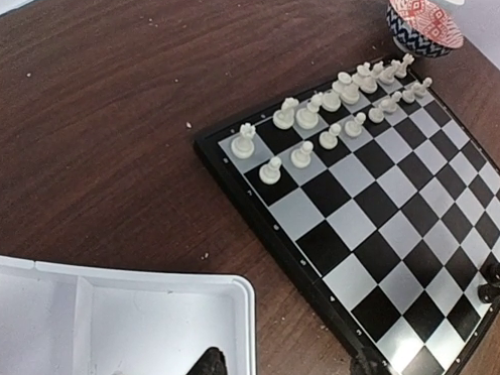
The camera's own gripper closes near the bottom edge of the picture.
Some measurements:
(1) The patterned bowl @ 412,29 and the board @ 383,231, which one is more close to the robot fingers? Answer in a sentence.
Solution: The board, it's closer.
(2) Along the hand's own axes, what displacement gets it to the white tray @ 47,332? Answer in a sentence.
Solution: Shift 16.0 cm to the left, 7.2 cm down and 5.4 cm forward.
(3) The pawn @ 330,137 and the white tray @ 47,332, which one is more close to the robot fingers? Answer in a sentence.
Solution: The white tray, it's closer.
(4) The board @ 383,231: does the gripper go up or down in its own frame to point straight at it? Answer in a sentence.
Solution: In the gripper's frame, pointing straight at the board @ 383,231 requires the gripper to move down.
